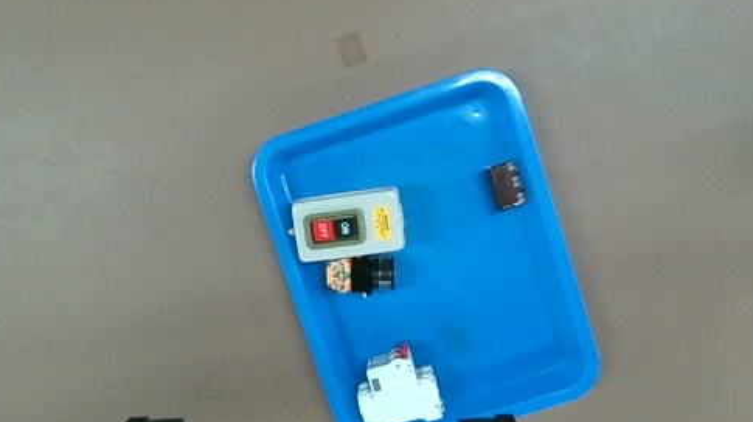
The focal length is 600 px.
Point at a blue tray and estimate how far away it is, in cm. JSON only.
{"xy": [486, 307], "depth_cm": 60.7}
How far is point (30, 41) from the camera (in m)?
0.597
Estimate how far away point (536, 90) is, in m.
0.580
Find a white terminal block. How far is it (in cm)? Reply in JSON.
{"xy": [401, 393], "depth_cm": 58.4}
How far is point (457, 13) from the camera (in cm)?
57.5
